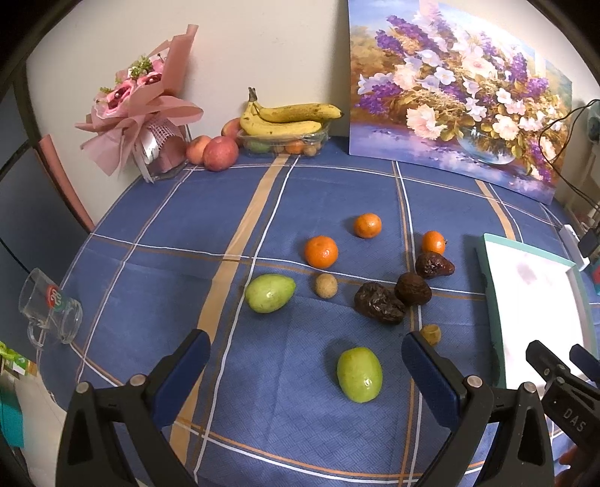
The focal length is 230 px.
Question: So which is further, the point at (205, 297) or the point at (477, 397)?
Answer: point at (205, 297)

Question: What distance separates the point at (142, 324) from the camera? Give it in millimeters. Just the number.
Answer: 232

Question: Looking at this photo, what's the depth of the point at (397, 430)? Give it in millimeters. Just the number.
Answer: 157

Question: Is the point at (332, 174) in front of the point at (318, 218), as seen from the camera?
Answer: No

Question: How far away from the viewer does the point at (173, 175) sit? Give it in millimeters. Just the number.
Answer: 435

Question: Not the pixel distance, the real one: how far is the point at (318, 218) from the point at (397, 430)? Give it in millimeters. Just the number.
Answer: 276

